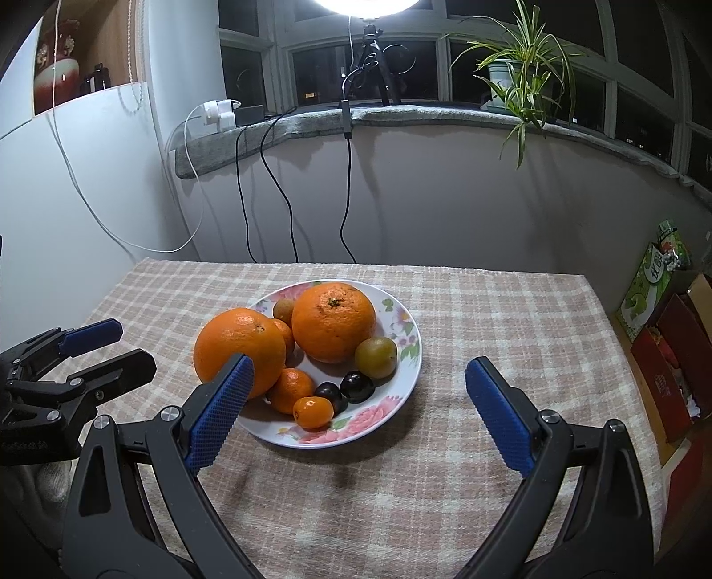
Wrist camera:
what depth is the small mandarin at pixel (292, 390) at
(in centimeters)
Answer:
18.3 centimeters.
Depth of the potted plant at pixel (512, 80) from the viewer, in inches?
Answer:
10.2 inches.
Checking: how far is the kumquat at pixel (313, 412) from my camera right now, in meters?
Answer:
0.167 meters.
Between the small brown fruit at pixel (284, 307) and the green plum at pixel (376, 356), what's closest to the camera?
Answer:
The green plum.
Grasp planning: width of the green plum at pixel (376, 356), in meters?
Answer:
0.033 meters.
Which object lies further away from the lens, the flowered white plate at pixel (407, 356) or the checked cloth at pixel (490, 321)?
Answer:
The checked cloth.
